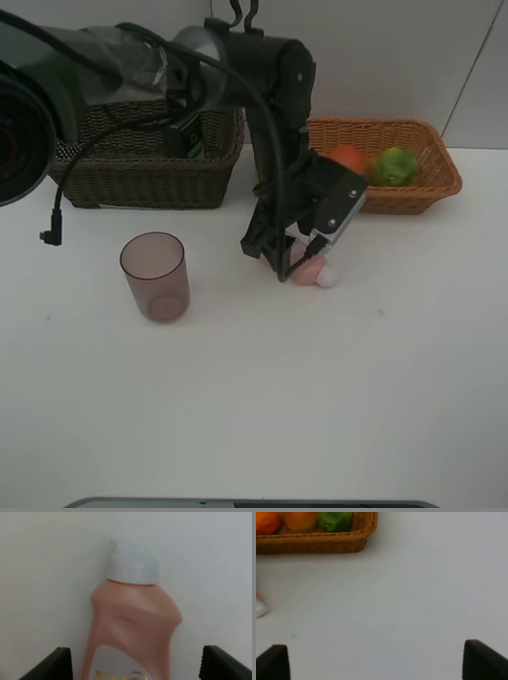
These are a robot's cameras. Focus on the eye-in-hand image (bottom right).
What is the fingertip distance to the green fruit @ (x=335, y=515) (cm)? about 41.0 cm
